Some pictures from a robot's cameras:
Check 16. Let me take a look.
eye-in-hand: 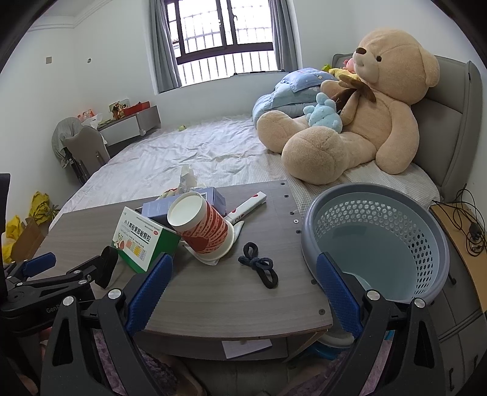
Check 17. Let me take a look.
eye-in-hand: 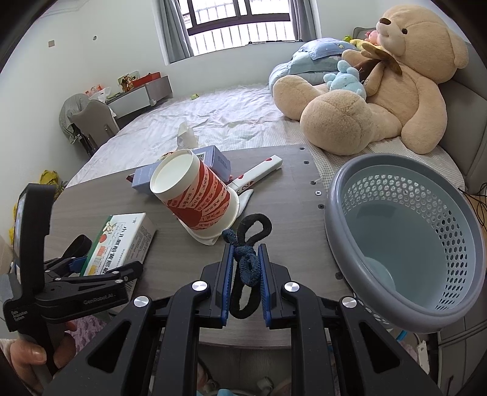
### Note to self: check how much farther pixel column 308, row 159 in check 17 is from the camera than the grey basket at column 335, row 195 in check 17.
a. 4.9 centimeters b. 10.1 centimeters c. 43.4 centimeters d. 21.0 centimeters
b

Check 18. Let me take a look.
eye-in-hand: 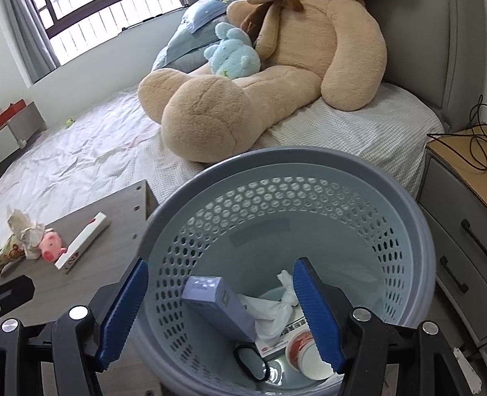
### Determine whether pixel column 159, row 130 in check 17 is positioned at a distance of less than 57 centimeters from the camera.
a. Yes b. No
b

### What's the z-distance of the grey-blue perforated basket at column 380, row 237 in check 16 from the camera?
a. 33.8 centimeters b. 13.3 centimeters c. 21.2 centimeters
a

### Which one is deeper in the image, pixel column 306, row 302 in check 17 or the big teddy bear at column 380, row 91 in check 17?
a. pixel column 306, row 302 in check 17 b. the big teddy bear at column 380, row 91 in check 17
b

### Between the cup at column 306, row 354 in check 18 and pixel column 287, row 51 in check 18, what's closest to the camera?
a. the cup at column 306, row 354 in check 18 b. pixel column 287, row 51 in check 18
a

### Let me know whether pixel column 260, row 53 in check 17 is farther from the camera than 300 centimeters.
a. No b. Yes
a

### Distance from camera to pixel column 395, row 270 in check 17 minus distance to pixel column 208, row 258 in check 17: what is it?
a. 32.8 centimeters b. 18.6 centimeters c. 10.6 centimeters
c

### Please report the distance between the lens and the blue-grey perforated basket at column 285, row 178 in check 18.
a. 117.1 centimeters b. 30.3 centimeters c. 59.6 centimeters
b

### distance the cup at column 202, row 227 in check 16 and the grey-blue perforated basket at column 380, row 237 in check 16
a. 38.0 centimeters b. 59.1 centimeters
a

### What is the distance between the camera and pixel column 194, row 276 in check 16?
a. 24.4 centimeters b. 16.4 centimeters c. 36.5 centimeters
a

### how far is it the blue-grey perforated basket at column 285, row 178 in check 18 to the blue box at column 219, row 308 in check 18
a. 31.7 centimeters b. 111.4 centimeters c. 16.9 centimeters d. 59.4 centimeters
c

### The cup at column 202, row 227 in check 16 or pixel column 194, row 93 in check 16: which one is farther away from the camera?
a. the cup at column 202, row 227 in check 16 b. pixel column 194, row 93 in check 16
b

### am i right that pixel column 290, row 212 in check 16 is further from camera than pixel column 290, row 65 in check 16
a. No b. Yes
a

